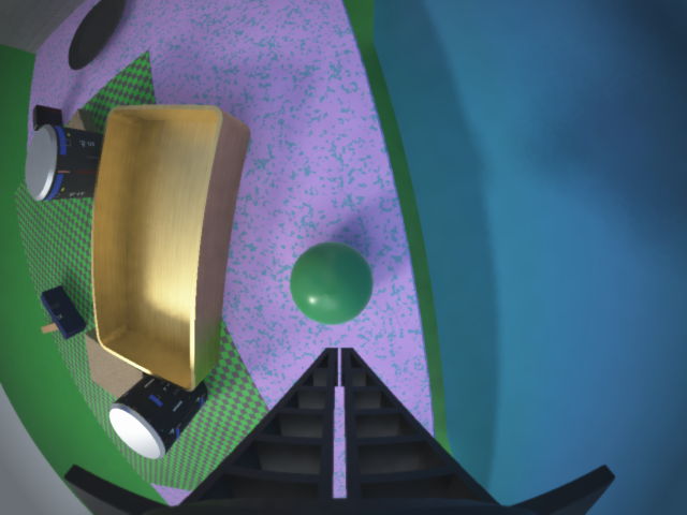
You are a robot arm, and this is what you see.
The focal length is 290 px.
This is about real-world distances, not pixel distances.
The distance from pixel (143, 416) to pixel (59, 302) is 26.7 cm.
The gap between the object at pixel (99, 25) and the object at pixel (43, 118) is 6.3 cm.
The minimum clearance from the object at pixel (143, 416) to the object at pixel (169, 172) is 0.7 cm.
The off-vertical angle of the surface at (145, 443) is 90 deg.
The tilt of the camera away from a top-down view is 12 deg.
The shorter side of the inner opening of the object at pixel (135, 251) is 13.6 cm.
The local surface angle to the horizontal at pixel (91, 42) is 0 deg.
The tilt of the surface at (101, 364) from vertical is 90 deg.
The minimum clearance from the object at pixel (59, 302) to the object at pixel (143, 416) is 15.6 cm.
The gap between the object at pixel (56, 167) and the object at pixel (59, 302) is 18.9 cm.
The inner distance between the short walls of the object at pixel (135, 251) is 25.3 cm.
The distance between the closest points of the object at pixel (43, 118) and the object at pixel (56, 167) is 11.8 cm.
